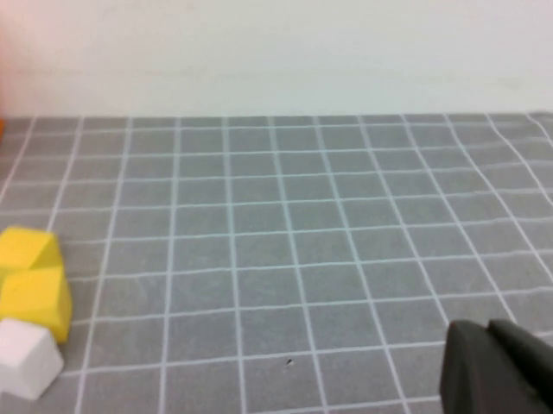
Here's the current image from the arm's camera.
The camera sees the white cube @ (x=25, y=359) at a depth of 30 cm.
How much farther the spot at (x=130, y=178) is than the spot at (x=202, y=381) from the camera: 15 cm.
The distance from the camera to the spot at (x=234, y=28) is 52 cm.
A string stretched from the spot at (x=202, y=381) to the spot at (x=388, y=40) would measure 40 cm.
